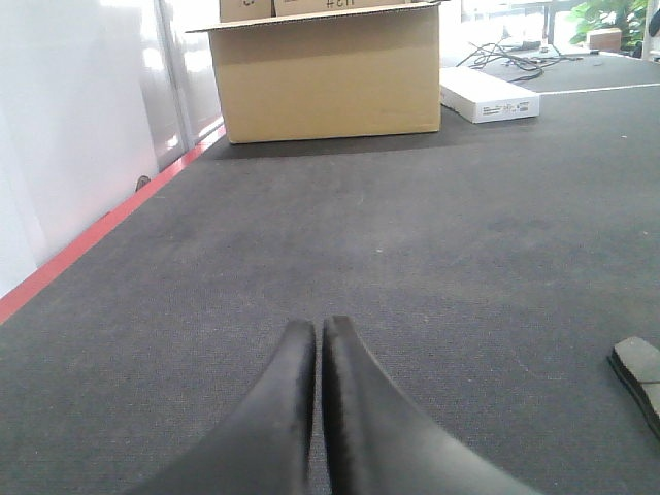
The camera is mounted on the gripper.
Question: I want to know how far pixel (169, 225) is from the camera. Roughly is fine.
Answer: Pixel (169, 225) sits about 0.72 metres away.

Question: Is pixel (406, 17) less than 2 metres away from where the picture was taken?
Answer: yes

